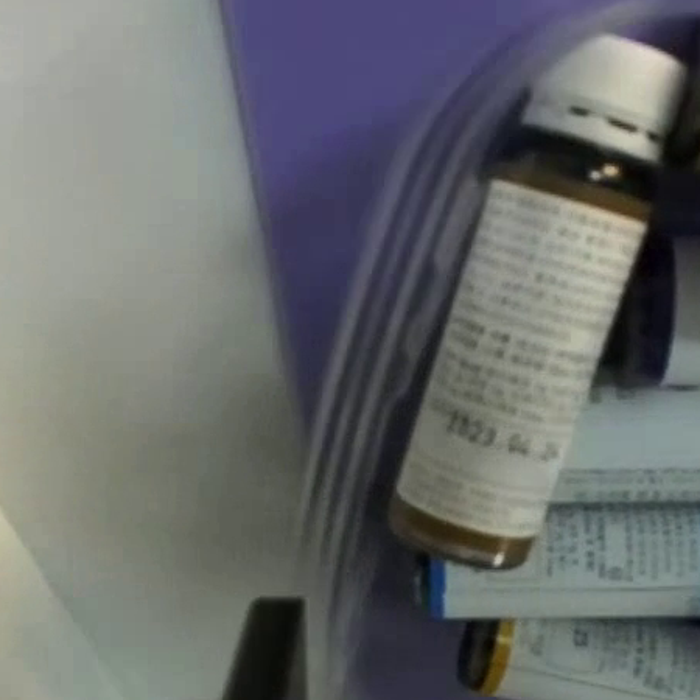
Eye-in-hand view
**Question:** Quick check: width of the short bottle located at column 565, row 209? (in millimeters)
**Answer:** 22 mm.

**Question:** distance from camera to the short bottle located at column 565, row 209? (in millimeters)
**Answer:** 154 mm.

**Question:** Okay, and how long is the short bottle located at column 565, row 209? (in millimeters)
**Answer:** 75 mm.

